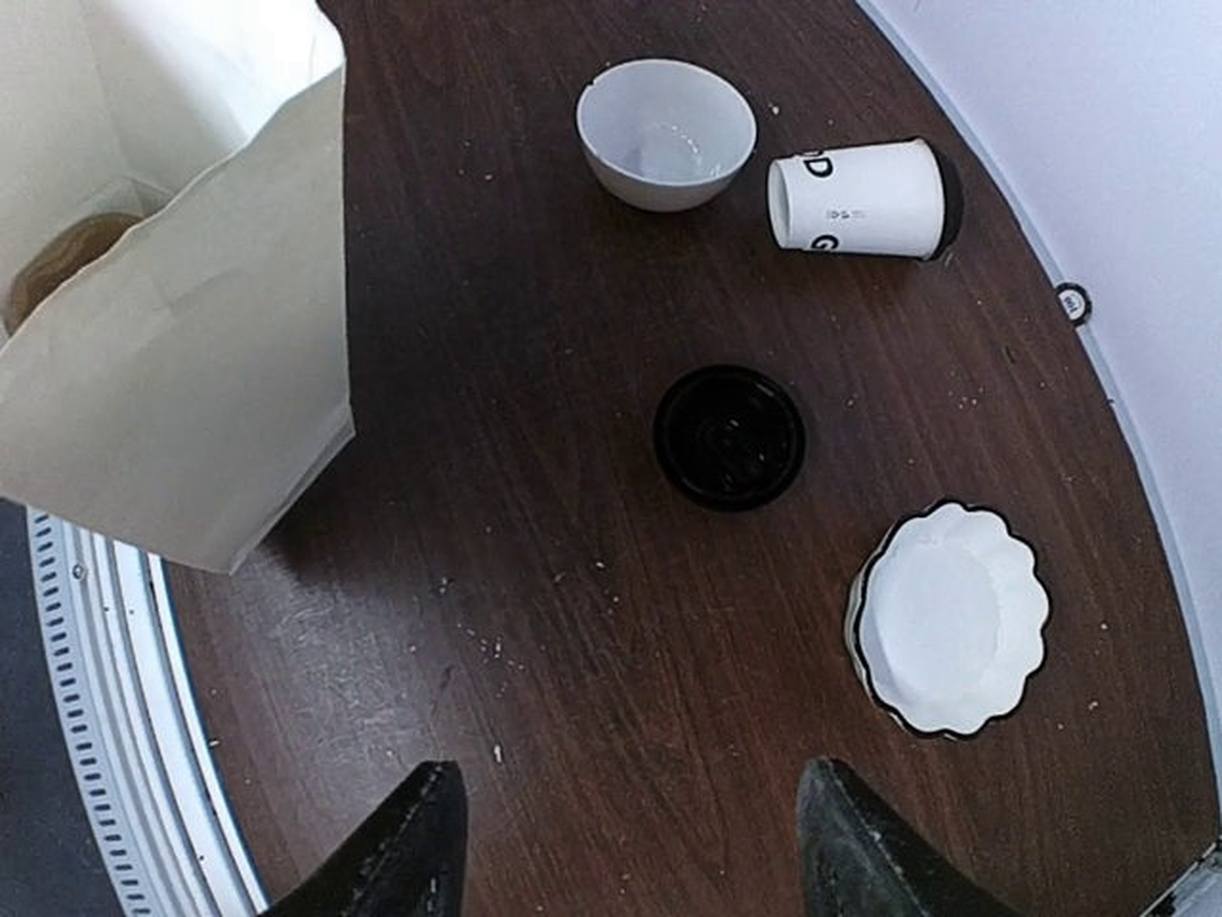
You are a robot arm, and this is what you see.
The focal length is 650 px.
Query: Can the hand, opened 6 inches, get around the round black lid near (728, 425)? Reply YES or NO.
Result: YES
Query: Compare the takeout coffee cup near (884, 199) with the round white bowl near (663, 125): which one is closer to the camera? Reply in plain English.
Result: Weighing the takeout coffee cup near (884, 199) against the round white bowl near (663, 125) for camera distance, the nearer is the takeout coffee cup.
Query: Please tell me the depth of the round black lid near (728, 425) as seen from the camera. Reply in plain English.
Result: The image puts the round black lid near (728, 425) at a depth of 15.1 inches.
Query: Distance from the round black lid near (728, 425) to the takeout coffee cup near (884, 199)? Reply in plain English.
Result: A straight line from the takeout coffee cup near (884, 199) to the round black lid near (728, 425) would be 6.9 inches long.
